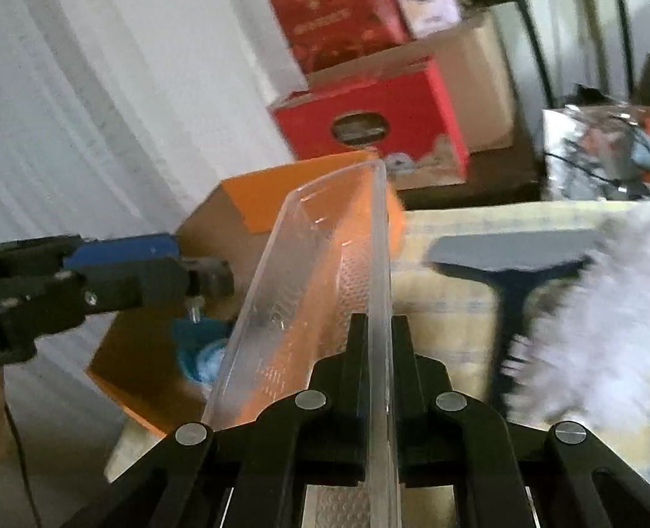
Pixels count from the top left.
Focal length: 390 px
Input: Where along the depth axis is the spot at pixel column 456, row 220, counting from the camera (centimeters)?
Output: That's 37.3 cm.
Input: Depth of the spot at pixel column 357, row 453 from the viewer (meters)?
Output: Somewhere near 0.072 m.
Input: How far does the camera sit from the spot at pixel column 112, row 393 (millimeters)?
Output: Estimated at 296 mm.
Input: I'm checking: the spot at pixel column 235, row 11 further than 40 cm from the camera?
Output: yes
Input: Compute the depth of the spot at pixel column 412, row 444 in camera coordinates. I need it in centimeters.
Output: 7.3 cm from the camera.
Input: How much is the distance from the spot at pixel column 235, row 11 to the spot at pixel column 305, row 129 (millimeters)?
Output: 280 mm
